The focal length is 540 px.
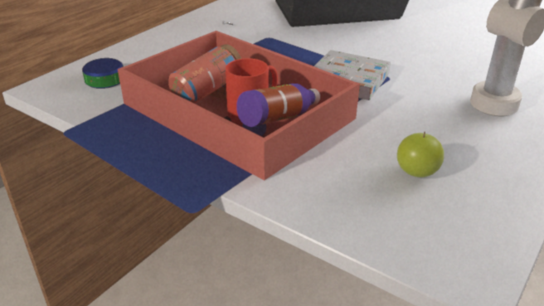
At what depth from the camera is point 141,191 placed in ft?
5.724

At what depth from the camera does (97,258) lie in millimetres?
1677

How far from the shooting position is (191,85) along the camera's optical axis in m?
0.976

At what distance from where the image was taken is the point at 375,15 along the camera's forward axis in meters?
1.435

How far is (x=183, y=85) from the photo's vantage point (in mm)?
975

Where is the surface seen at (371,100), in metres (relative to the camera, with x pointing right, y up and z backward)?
(0.199, 0.105, -1.099)

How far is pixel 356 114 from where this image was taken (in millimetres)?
1034

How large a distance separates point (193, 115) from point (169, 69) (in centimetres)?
23.9

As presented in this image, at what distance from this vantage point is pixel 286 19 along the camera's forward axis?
1454 mm

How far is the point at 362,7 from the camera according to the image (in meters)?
1.398

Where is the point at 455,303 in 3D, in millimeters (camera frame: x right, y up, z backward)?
(228, -187, -676)

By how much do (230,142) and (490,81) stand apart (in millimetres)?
518

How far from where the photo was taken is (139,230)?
5.912ft

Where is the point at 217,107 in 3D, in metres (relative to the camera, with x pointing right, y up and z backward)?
(-0.107, 0.090, -1.068)
